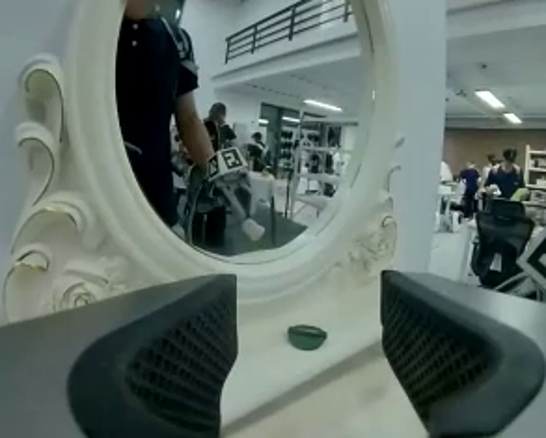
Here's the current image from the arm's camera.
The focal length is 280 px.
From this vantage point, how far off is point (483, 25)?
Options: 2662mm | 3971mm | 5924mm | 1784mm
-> 1784mm
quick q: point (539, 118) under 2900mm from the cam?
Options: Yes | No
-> No
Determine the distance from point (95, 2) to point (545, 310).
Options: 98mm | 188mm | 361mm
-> 361mm
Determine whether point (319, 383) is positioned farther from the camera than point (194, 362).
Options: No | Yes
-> Yes
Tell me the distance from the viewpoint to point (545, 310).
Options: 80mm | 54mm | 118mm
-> 54mm
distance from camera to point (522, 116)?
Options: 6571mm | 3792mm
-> 3792mm
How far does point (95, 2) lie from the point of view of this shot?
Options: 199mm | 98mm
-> 199mm
